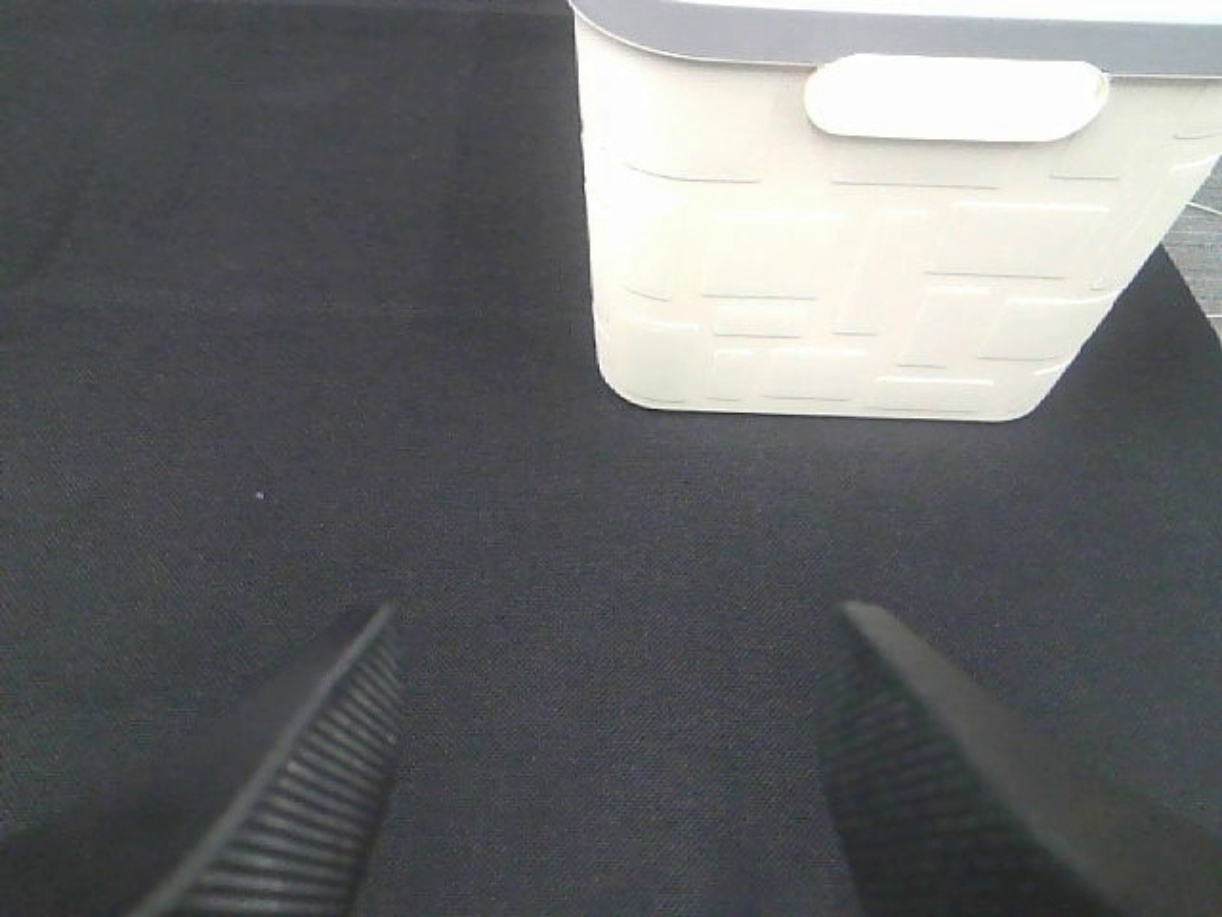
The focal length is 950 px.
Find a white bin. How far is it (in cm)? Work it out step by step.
Location: (841, 228)
Edge pixels: (587, 211), (1182, 211)
Size in the image = 1182 - 587 = 595 px
Actual size ~ 21.0 cm
Depth = focal length * actual size / size in the image = 950 * 21.0 / 595 = 33.5 cm
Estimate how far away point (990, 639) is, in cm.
37.9
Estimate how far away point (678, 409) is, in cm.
44.2
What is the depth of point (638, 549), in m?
0.40
